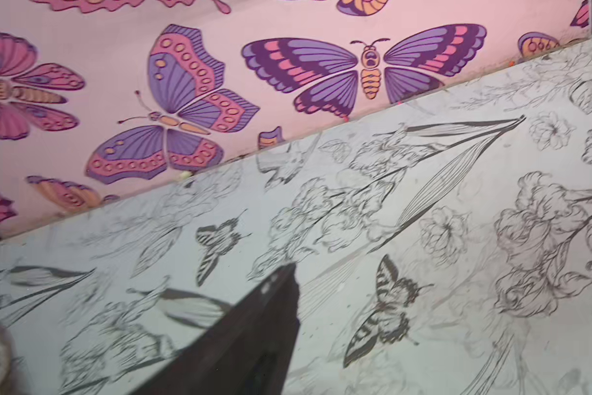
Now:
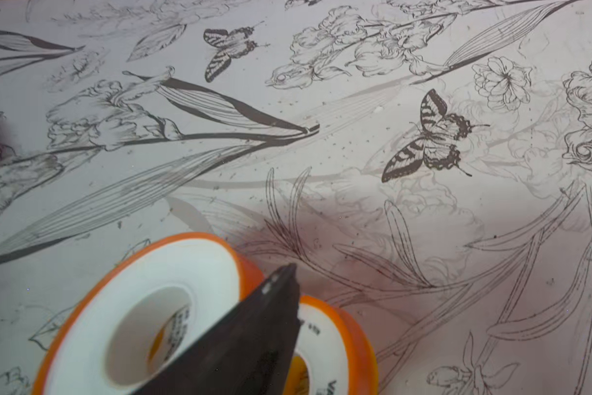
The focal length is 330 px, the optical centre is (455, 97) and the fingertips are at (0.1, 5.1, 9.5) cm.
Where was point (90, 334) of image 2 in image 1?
out of view
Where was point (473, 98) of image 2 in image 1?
[419, 257]
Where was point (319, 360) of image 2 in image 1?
out of view
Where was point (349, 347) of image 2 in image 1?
out of view
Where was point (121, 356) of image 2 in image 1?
out of view
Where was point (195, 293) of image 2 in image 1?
out of view
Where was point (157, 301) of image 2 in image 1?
out of view
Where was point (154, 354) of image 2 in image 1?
out of view
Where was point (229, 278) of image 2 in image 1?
out of view
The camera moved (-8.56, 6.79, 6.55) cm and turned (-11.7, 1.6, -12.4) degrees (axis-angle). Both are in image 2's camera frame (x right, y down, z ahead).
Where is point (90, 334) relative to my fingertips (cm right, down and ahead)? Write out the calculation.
Match in image 1: out of view, so can't triangulate
Depth by eye ~ 12.8 cm
Right of the camera ~ -14.2 cm
Down from the camera ~ 8.6 cm
Offset = (right, down, depth) - fingertips = (-14.2, 8.6, 12.8) - (0.1, 5.1, 9.5) = (-14.3, 3.5, 3.3) cm
Between the fingers? no
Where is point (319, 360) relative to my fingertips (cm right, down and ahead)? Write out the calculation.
Match in image 1: out of view, so can't triangulate
Depth by eye ~ 14.0 cm
Right of the camera ~ -5.8 cm
Down from the camera ~ 10.4 cm
Offset = (right, down, depth) - fingertips = (-5.8, 10.4, 14.0) - (0.1, 5.1, 9.5) = (-5.9, 5.3, 4.5) cm
Between the fingers? no
